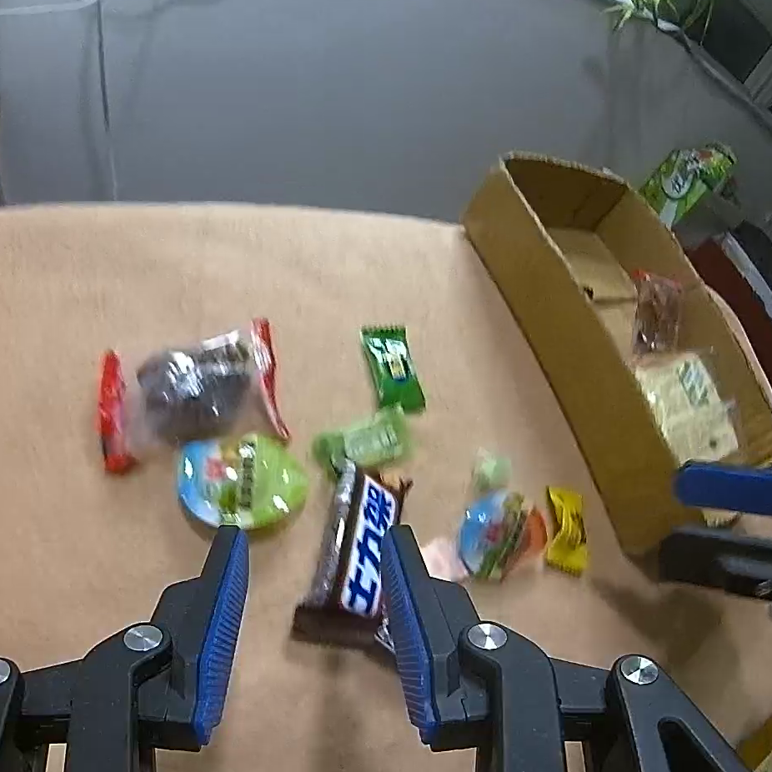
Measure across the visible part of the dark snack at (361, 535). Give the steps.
Real size ≈ 7.1 cm
Opposite edges: (329, 643), (380, 475)
Size in pixels = √((380 - 329)² + (643 - 475)²) = 176 px
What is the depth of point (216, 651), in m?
0.084
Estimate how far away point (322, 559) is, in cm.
19.7
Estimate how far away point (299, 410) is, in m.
0.236
